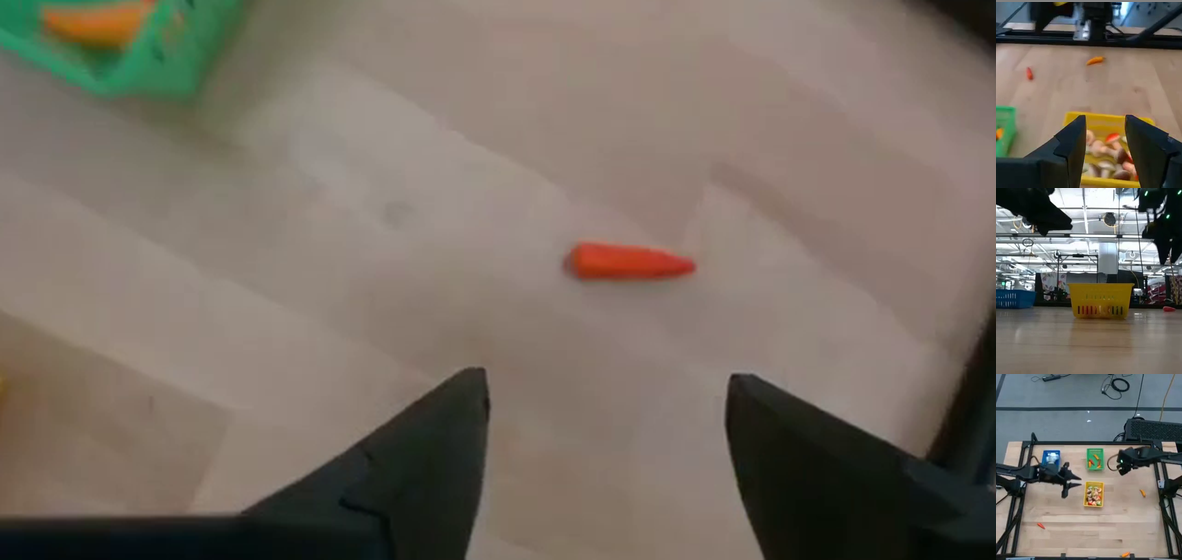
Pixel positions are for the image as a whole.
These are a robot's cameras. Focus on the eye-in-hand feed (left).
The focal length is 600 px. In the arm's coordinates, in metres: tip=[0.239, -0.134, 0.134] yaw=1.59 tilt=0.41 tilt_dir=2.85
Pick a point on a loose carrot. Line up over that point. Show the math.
Loose carrot: pixel (634, 262)
Spot straight below the gripper: (536, 345)
Error right in the image ~ 0.041 m
Error up in the image ~ 0.035 m
Image right, in the arm's axes = (cos(yaw), sin(yaw)) = (cos(1.59), sin(1.59)) = (-0.019, 1.000)
Image up, in the arm's axes = (-sin(yaw), cos(yaw)) = (-1.000, -0.019)
Move = error right * image right + error up * image up = 0.041 * (-0.019, 1.000) + 0.035 * (-1.000, -0.019) = (-0.036, 0.040) m
Target = tip + move = (0.239, -0.134) + (-0.036, 0.040) = (0.203, -0.094) m
Length of the move = sqrt((-0.036)**2 + 0.040**2) = 0.054 m
Lined up to begin with (within 0.02 m)? 0.054 >= 0.02, so no
